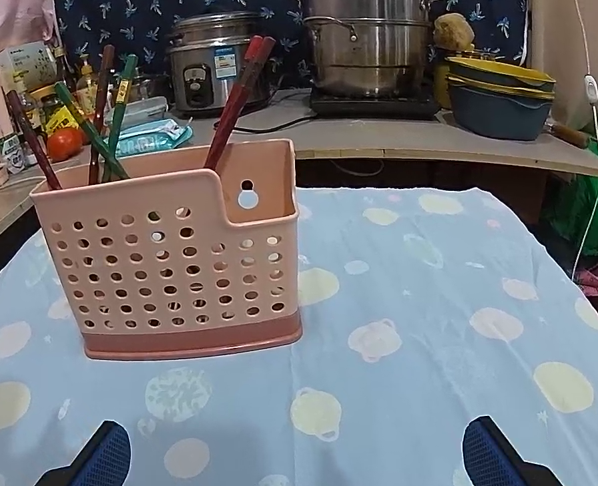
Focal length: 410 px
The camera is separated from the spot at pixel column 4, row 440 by 23 centimetres.
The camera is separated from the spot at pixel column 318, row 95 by 90 centimetres.
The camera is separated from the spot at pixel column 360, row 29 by 77 centimetres.
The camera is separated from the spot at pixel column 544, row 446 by 21 centimetres.
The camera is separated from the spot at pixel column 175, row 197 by 25 centimetres.
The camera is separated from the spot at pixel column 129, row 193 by 24 centimetres.
